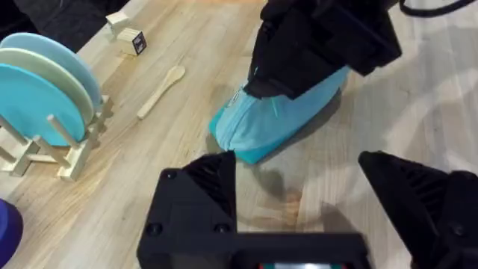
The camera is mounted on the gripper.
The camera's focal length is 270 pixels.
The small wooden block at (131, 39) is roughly 0.040 m across.
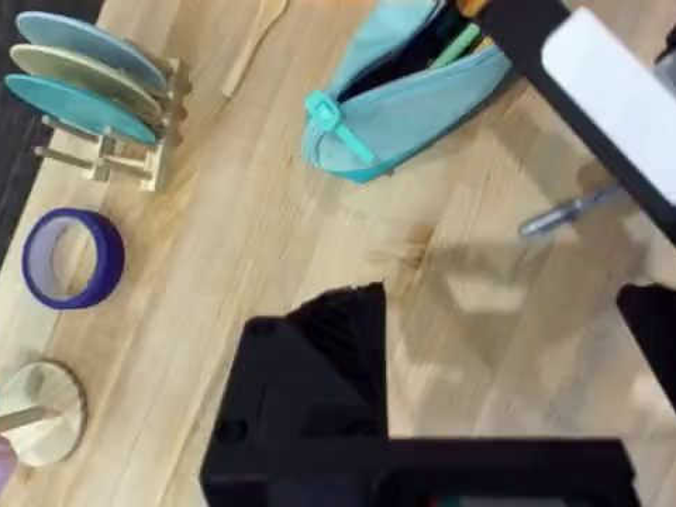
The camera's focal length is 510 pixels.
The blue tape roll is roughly 0.101 m across.
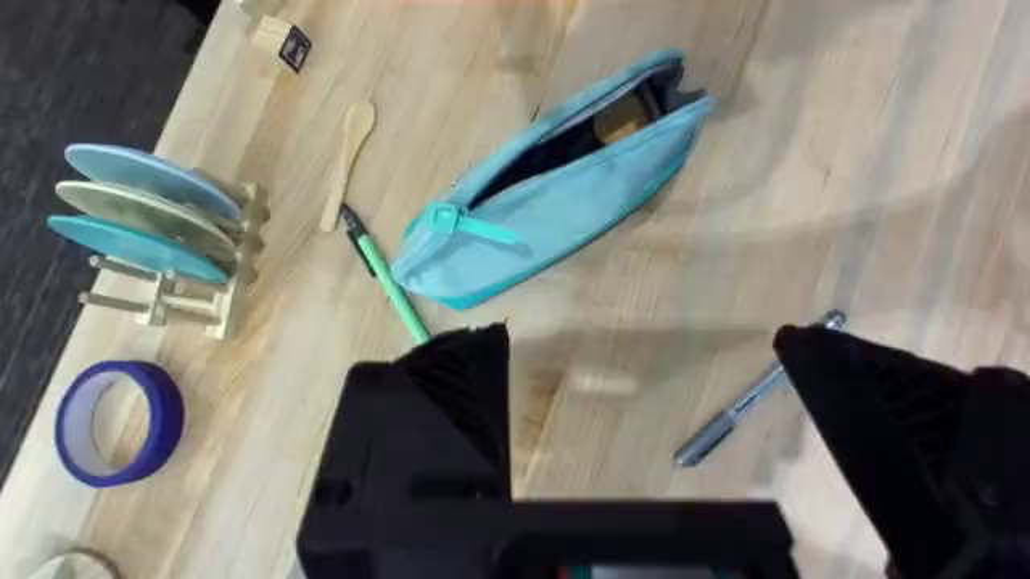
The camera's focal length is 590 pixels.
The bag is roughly 0.083 m across.
